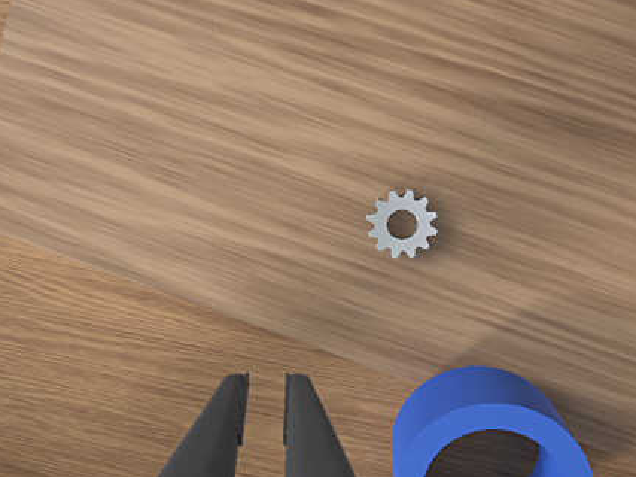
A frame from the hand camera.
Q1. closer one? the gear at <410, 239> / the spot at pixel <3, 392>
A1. From the camera's viewpoint, the closer of the gear at <410, 239> and the spot at pixel <3, 392> is the gear at <410, 239>.

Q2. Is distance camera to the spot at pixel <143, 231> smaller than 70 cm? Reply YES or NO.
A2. YES

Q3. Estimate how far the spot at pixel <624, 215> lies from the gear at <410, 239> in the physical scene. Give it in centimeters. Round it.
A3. A straight line from the gear at <410, 239> to the spot at pixel <624, 215> would be 12 cm long.

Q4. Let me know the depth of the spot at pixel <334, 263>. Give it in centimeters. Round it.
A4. The estimated depth of the spot at pixel <334, 263> from the camera is 36 cm.

